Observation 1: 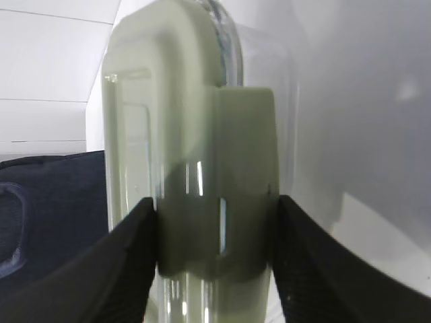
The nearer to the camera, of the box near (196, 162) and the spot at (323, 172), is the box near (196, 162).
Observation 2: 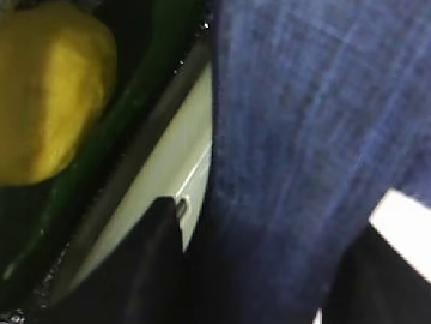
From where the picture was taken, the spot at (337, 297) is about 10.0 cm away.
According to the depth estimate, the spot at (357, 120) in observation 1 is 12.5 cm from the camera.
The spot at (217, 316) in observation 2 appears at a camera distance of 10.2 cm.
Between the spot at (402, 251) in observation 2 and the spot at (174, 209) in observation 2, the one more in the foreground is the spot at (174, 209) in observation 2.
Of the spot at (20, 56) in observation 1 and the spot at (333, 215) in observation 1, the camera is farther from the spot at (20, 56) in observation 1.
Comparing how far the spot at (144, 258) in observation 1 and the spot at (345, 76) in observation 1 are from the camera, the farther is the spot at (345, 76) in observation 1.
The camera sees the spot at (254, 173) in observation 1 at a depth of 9.9 cm.
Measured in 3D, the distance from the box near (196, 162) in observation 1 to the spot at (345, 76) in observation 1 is 7.2 cm.
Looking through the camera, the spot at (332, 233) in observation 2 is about 9.4 cm away.
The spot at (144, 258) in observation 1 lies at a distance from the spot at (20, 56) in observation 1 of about 69.5 cm.
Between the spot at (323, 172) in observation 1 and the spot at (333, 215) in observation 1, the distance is 1.8 cm.
